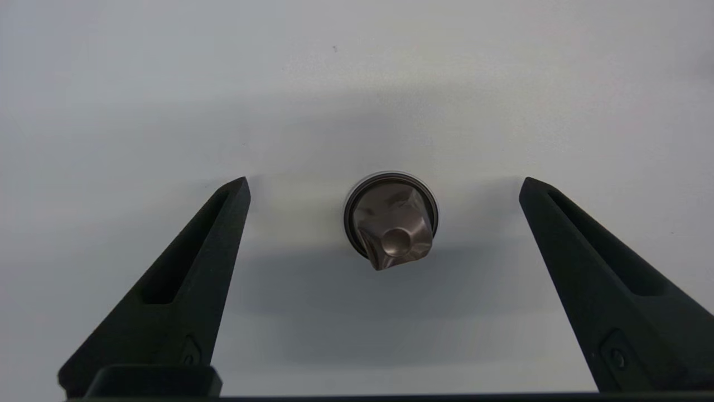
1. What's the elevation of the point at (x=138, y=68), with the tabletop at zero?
0.000 metres.
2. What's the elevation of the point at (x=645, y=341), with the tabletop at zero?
0.072 metres.
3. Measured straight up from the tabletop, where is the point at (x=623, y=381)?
0.068 metres.
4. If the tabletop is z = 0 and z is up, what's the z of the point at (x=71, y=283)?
0.000 metres.
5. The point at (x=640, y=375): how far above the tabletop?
0.072 metres.
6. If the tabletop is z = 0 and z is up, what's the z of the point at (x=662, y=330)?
0.073 metres.
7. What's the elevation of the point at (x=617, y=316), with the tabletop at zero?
0.064 metres.
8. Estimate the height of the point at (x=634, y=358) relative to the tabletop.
0.070 metres.
